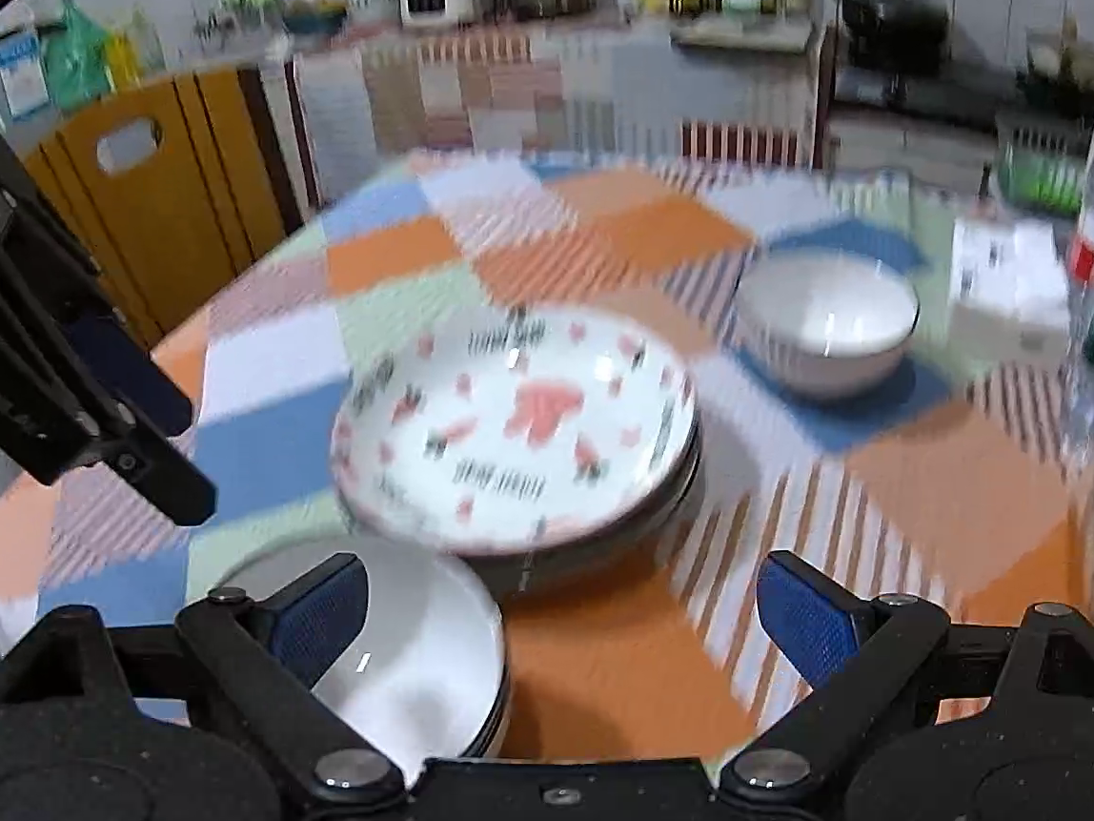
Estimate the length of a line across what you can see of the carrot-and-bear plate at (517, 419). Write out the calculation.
Real size ~ 19.4 cm
Edges: (334, 429), (693, 429)
Size in the image = 693 - 334 = 359 px
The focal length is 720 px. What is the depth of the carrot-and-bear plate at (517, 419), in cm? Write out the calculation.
Distance = focal length * real size / size in the image = 720 * 19.4 / 359 = 38.9 cm
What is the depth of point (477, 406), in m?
0.43
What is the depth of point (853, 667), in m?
0.08
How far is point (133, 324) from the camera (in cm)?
73.3
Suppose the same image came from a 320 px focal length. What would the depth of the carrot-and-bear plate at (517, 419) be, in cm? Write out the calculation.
Distance = focal length * real size / size in the image = 320 * 19.4 / 359 = 17.3 cm
